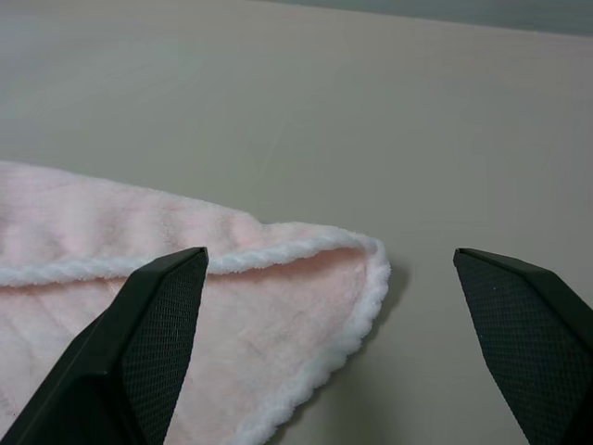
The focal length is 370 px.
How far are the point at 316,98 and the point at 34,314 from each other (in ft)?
0.747

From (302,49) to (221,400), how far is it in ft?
1.035

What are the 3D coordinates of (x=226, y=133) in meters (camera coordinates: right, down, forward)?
(-0.045, -0.061, 0.253)

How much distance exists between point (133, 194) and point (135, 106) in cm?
11.1

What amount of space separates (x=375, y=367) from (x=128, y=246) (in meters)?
0.126

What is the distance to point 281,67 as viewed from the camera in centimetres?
32.2

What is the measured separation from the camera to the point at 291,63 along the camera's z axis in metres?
0.326

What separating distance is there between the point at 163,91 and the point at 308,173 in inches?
6.12

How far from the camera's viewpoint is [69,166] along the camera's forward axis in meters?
0.229

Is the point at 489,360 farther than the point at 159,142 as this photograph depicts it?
No

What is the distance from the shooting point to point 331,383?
0.142 meters

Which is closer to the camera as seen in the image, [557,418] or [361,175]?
[557,418]

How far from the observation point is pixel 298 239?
166 millimetres

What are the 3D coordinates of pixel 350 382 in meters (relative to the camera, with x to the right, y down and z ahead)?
(0.023, 0.062, 0.142)

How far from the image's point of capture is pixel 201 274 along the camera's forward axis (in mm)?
97

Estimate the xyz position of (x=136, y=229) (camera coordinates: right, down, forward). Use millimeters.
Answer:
(-79, 4, 185)

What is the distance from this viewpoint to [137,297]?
6.7 cm

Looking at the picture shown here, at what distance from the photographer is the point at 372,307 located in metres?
0.154

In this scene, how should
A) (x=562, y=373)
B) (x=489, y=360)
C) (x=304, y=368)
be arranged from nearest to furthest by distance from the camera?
(x=562, y=373)
(x=489, y=360)
(x=304, y=368)

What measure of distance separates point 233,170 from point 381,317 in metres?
0.124

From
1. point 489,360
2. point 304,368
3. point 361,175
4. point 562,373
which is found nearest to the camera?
point 562,373

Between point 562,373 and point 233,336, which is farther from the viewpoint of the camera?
point 233,336

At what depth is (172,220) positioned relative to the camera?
0.622ft
